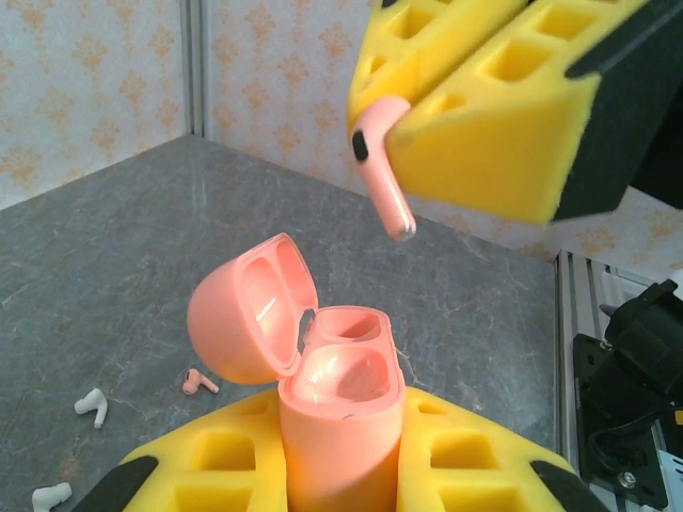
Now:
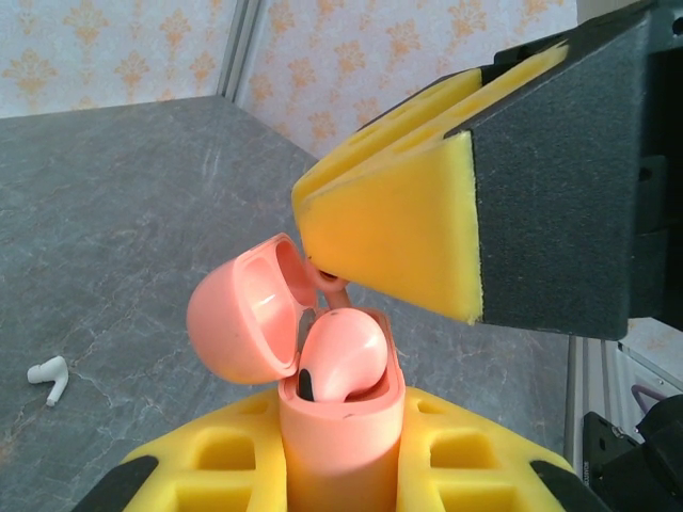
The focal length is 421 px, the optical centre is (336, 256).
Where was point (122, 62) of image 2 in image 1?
[94, 130]
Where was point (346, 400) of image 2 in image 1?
moved
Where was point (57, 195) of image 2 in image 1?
[66, 261]
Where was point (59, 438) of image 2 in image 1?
[110, 451]
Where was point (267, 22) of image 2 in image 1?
[213, 58]
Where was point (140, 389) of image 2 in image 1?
[167, 401]
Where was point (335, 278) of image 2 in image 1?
moved
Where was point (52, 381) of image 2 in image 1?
[95, 409]
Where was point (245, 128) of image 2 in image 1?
[218, 158]
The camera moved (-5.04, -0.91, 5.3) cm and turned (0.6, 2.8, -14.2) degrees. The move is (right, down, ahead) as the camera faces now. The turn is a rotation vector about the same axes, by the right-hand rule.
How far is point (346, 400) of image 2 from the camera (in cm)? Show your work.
Match in image 1: it moved, so can't triangulate
Estimated depth ≈ 7.0 cm
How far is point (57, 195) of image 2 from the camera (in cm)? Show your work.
Match in image 1: (66, 261)
Lens distortion: small
Without the rotation = (66, 261) rotated by (-0.6, -2.8, 14.2) degrees = (43, 194)
Shift in x = 43 − 57 = -14 px
Pixels from centre = 43 − 336 = -293 px
Depth = (focal length × move right − pixels from centre × move ahead) / shift = (421 × (-5.04) − (-293) × 5.3) / (-14) = (-2121.84 − (-1552.9)) / (-14) = -568.94 / (-14) = 40.6 cm
